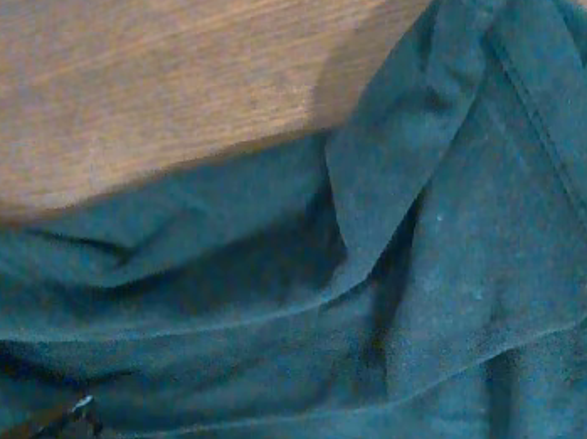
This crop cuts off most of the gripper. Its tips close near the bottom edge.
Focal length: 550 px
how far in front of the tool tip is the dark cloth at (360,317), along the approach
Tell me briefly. The dark cloth at (360,317) is 4.9 inches ahead.
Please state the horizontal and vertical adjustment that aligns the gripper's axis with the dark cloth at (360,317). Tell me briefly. Go 0.1 inches to the right and 2.4 inches down.
